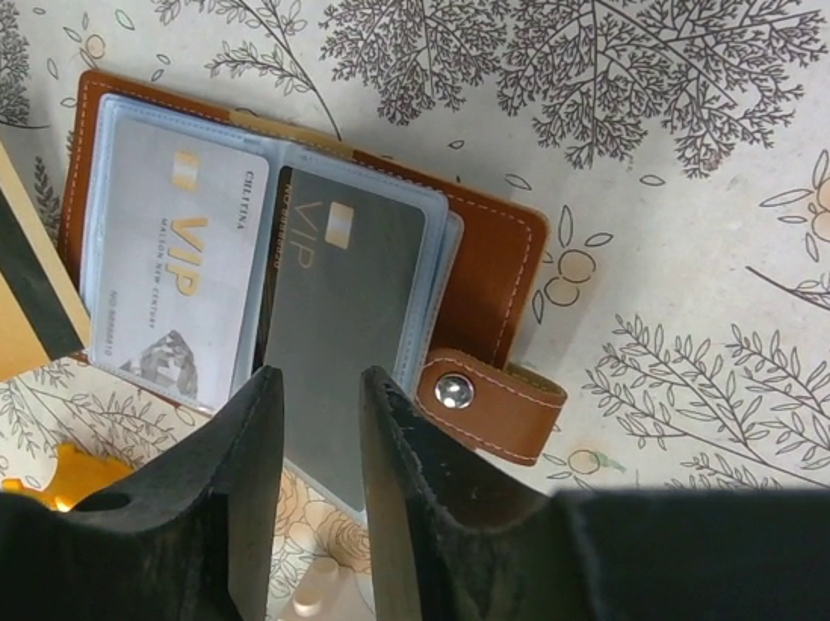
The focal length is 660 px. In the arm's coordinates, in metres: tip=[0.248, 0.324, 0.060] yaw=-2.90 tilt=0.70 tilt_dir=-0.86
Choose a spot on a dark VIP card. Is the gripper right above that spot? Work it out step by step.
Dark VIP card: at (346, 231)
Going straight down, the gripper lands at: (359, 343)
Gap right in the picture ≈ -0.005 m
Gap up in the picture ≈ 0.029 m
Picture right, in the arm's axes = (cos(yaw), sin(yaw)) = (cos(-2.90), sin(-2.90)) = (-0.971, -0.239)
Picture up, in the arm's axes = (-sin(yaw), cos(yaw)) = (0.239, -0.971)
Move = gap right · picture right + gap up · picture up = -0.005 · (-0.971, -0.239) + 0.029 · (0.239, -0.971) = (0.012, -0.027) m
Goal = tip + move = (0.248, 0.324) + (0.012, -0.027) = (0.260, 0.297) m
Distance to move = √(0.012² + (-0.027)²) = 0.030 m
Lined up (within 0.02 m)? 0.030 ≥ 0.02, so no
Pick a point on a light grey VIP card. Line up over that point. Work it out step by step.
Light grey VIP card: at (186, 183)
Going straight down, the gripper lands at: (359, 343)
Gap right in the picture ≈ -0.060 m
Gap up in the picture ≈ 0.040 m
Picture right, in the arm's axes = (cos(yaw), sin(yaw)) = (cos(-2.90), sin(-2.90)) = (-0.971, -0.239)
Picture up, in the arm's axes = (-sin(yaw), cos(yaw)) = (0.239, -0.971)
Move = gap right · picture right + gap up · picture up = -0.060 · (-0.971, -0.239) + 0.040 · (0.239, -0.971) = (0.068, -0.025) m
Goal = tip + move = (0.248, 0.324) + (0.068, -0.025) = (0.316, 0.299) m
Distance to move = √(0.068² + (-0.025)²) = 0.072 m
Lined up before moving (within 0.02 m)? 0.072 ≥ 0.02, so no
